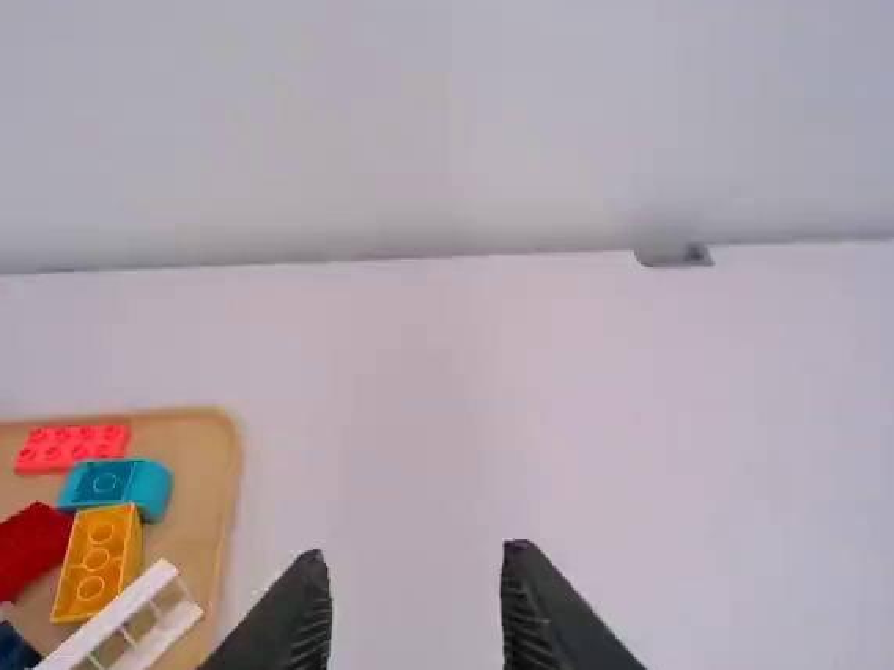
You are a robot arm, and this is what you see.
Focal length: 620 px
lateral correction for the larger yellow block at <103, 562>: left
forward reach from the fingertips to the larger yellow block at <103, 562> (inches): 7
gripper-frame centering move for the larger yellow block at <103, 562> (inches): left 7; down 7
